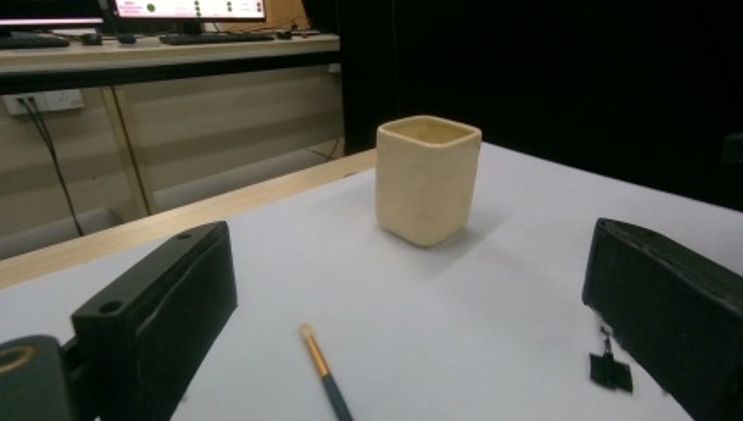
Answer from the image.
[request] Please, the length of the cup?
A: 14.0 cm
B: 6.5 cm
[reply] A
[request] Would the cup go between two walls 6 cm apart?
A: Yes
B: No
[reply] B
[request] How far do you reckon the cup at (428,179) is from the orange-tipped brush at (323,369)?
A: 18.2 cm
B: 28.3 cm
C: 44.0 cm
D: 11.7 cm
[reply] A
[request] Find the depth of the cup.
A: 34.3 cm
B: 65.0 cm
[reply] A
